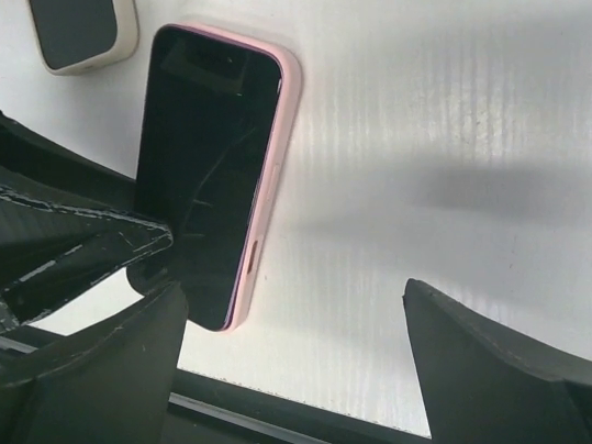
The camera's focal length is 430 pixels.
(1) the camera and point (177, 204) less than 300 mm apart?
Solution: Yes.
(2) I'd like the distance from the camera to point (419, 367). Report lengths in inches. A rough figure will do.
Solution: Its depth is about 5 in.
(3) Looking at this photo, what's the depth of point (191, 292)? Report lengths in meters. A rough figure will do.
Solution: I'd estimate 0.23 m.
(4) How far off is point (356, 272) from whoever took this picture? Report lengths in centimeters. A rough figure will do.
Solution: Approximately 19 cm.
